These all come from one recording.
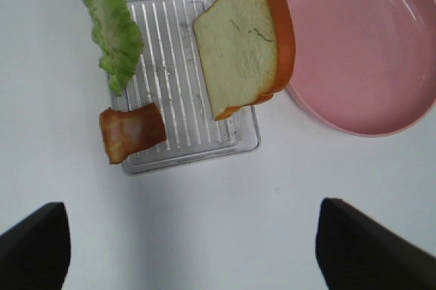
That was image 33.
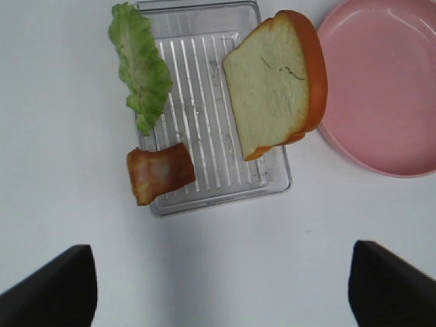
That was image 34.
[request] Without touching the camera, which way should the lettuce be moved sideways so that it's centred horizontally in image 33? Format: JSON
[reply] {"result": "right"}
